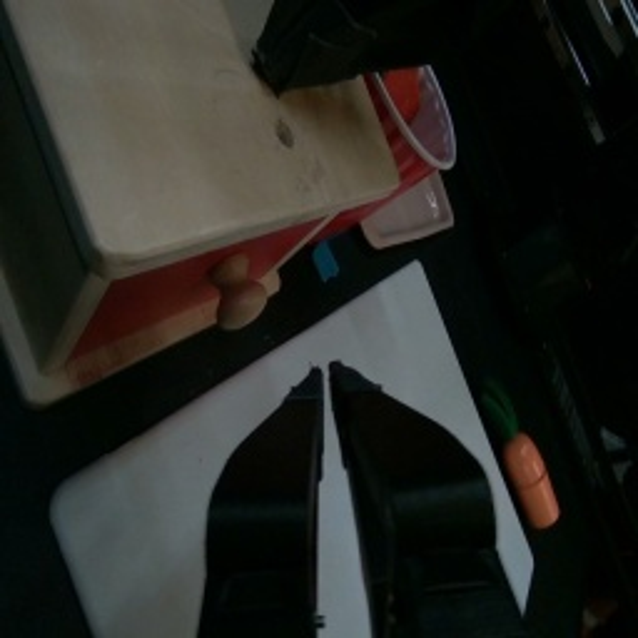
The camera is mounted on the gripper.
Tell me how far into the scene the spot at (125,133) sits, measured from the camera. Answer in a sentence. I'd estimate 3.8 inches.
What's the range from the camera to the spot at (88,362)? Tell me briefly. 6.6 inches.
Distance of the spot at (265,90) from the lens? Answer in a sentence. It's roughly 5.3 inches from the lens.
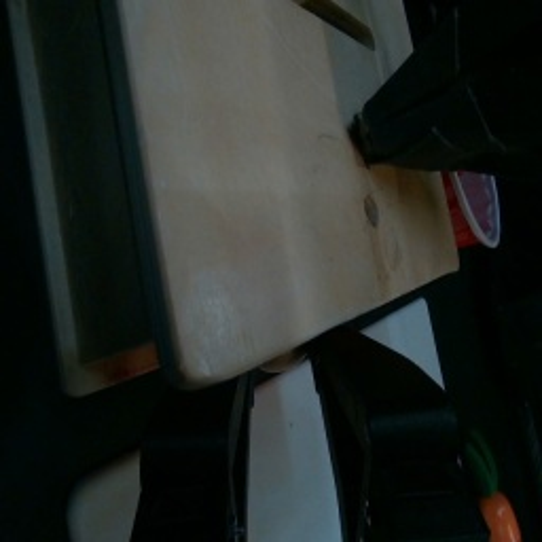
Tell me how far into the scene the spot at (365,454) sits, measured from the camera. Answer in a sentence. I'd estimate 3.0 inches.
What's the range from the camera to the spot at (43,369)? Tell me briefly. 5.0 inches.
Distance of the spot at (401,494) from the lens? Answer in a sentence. It's roughly 2.7 inches from the lens.
